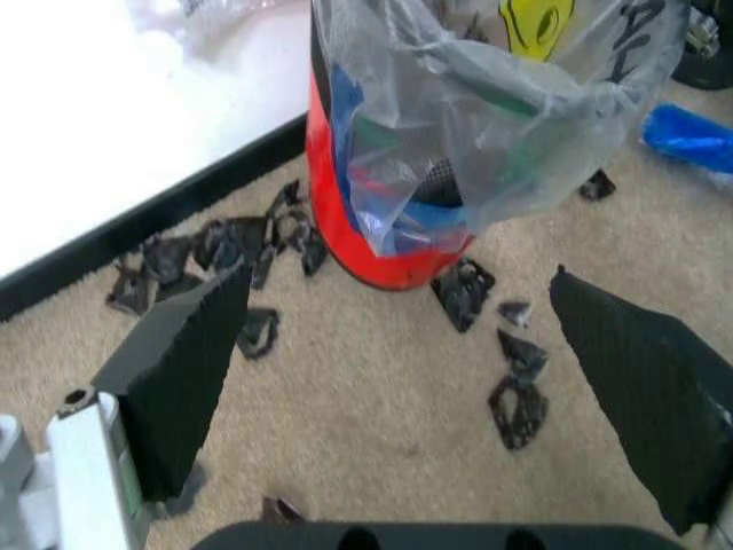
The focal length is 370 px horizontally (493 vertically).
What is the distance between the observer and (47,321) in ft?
1.629

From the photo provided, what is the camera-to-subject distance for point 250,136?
54.3cm

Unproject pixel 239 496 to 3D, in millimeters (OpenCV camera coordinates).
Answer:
(-135, 177, 402)

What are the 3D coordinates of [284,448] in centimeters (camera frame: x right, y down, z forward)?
(-9.1, 14.4, 42.0)

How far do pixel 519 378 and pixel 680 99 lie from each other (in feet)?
1.683

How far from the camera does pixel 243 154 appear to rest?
545 mm

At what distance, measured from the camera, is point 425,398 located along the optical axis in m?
0.435

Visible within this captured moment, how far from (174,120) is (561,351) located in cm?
52.9

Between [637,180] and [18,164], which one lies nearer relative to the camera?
[18,164]

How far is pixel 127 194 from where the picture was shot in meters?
0.494

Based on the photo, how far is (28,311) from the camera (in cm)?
50.3

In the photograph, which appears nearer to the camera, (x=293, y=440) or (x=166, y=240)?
(x=293, y=440)

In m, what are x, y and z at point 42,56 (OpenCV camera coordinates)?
(-0.322, -0.166, 0.370)

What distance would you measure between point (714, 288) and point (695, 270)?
24mm

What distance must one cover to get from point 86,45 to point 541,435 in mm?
577

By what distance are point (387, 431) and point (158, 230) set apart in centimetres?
39.2

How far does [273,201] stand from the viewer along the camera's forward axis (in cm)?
56.3

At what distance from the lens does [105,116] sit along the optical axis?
42.8cm

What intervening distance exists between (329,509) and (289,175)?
0.364m

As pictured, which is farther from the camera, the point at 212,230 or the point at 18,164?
the point at 212,230

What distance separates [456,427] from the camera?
419 mm
